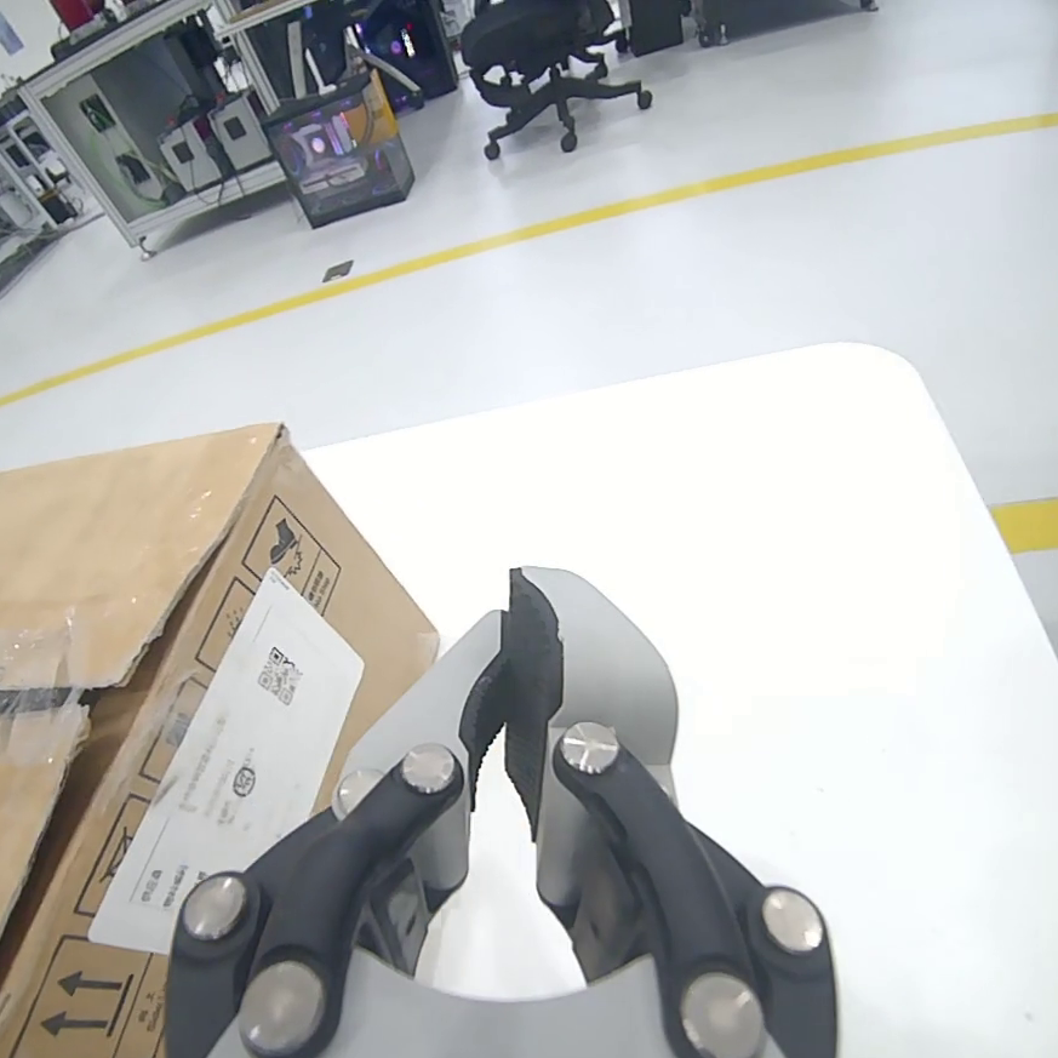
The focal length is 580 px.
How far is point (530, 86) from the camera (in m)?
2.28
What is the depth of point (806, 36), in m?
2.22
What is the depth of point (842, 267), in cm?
137.4
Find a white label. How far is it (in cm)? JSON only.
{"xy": [211, 776], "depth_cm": 19.9}
